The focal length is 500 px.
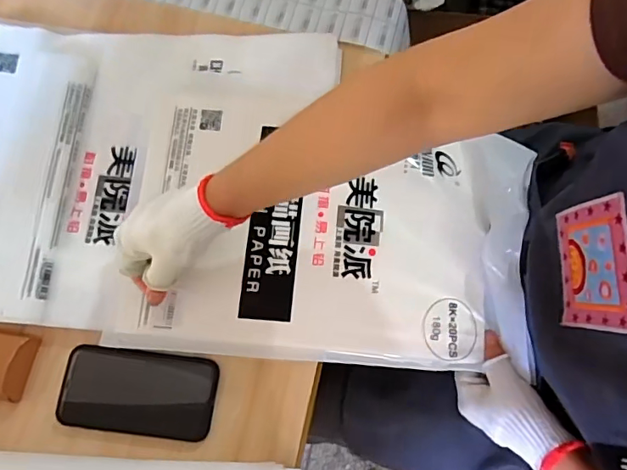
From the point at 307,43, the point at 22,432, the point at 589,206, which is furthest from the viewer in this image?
the point at 307,43

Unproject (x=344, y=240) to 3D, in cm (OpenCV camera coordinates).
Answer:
(3.2, 0.6, 51.0)

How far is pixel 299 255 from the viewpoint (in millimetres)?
509

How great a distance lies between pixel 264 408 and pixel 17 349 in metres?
0.248

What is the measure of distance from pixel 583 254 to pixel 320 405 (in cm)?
34.2

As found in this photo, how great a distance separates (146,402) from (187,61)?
0.370 meters

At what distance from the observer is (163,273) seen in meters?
0.458

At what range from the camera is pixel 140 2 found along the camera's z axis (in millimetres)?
626

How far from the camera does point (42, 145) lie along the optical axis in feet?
1.861

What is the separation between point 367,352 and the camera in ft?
1.598

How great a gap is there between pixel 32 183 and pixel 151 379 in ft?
0.815

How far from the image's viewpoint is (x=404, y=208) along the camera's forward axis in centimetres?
52.2

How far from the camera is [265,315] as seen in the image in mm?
497

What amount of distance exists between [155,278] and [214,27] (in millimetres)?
323

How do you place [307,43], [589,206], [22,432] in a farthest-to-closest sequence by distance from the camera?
[307,43]
[22,432]
[589,206]

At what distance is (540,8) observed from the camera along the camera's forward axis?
30.4cm

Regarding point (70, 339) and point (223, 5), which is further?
point (223, 5)

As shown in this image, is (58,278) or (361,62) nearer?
(58,278)

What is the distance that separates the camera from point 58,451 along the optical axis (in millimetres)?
486

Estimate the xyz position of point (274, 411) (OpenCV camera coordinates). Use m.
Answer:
(-0.038, 0.175, 0.494)

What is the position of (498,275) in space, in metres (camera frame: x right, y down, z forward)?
(0.190, 0.041, 0.495)

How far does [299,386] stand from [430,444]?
161 mm
